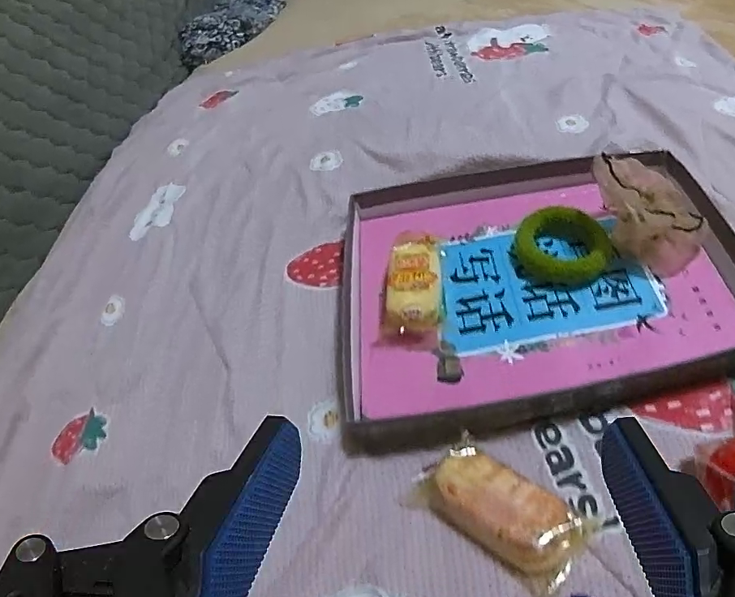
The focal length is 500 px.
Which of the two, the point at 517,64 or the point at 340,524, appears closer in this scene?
the point at 340,524

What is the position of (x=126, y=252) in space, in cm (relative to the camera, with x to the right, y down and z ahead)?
(-26.9, -4.8, 50.8)

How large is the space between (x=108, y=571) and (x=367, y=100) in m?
0.63

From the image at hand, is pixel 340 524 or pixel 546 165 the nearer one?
pixel 340 524

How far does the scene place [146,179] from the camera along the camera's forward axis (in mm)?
602

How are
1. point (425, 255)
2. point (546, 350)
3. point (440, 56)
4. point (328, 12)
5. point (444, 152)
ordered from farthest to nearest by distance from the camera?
point (328, 12) → point (440, 56) → point (444, 152) → point (425, 255) → point (546, 350)

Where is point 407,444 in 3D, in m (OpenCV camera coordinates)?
(0.023, 0.090, 0.303)

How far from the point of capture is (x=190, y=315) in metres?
0.42

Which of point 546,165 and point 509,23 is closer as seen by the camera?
point 546,165

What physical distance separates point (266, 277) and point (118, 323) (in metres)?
0.15

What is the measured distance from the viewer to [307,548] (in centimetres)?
26.8

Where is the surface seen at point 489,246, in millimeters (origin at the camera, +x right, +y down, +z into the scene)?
(100, -43, 402)

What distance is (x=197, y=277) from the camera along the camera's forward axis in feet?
1.50

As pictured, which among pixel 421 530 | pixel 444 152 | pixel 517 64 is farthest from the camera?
pixel 517 64

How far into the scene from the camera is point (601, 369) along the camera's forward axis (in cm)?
30.2

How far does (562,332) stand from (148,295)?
0.37 meters

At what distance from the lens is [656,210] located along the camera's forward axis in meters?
0.33

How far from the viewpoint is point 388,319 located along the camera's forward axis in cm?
37.3

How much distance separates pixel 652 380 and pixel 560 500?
0.10 metres

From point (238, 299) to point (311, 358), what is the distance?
99mm

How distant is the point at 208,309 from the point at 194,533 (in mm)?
362

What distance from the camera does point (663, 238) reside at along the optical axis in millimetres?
327

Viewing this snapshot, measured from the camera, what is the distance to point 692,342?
291 mm
